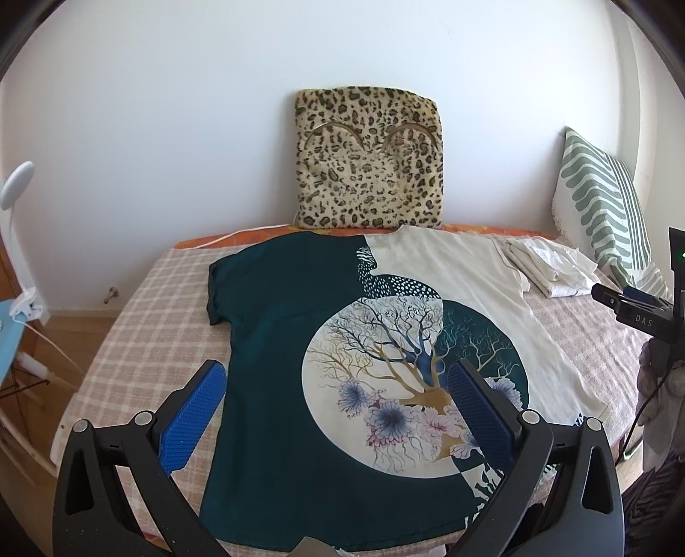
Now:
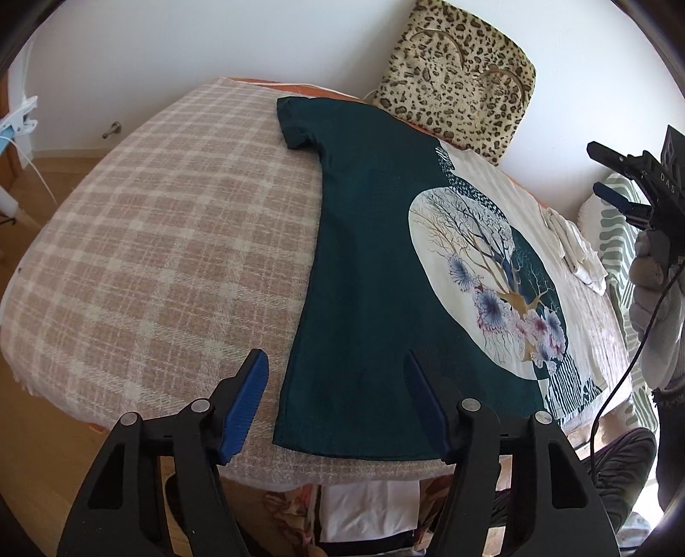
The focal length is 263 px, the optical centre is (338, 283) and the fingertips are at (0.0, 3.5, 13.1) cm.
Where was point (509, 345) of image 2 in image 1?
[412, 451]
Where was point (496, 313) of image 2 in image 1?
[398, 423]
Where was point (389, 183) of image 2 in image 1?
[291, 328]
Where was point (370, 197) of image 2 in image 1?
[269, 354]
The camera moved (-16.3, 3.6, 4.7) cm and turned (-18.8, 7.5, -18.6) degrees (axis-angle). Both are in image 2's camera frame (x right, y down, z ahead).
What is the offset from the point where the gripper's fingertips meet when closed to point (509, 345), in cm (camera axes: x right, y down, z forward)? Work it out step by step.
Same point in image 1: (412, 451)
Lens distortion: too large to triangulate
Depth by eye ≈ 20.4 cm
Right of the camera ≈ 16.1 cm
Down from the camera ≈ 5.9 cm
From the fingertips = (right, down, depth) - fingertips = (16.1, 5.9, 20.4) - (0.0, 3.5, 13.1) = (16.1, 2.4, 7.3) cm
If I closed now, would that point be between the fingertips? no
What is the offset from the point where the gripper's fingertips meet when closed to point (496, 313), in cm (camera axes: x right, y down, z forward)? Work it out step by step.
Same point in image 1: (398, 423)
Lens distortion: too large to triangulate
Depth by eye ≈ 22.3 cm
Right of the camera ≈ 15.6 cm
Down from the camera ≈ 3.0 cm
From the fingertips = (right, down, depth) - fingertips = (15.6, 3.0, 22.3) - (0.0, 3.5, 13.1) = (15.6, -0.5, 9.2) cm
If I closed now, would that point be between the fingertips? no
